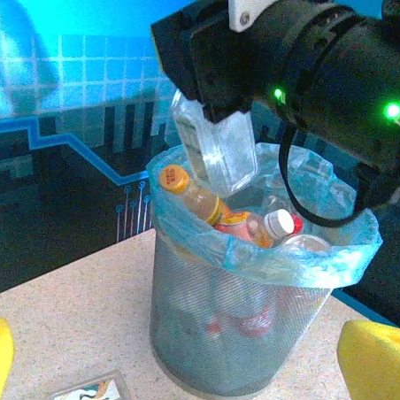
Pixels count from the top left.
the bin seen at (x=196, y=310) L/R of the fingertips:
right
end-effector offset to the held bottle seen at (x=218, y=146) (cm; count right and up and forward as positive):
(+3.0, +0.3, +17.2)
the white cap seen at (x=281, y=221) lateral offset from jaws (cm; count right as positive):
+11.7
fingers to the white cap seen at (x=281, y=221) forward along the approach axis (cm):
26.5
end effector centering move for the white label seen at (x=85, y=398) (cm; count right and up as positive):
(-10.2, -30.1)
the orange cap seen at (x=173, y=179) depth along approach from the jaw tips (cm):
27.9
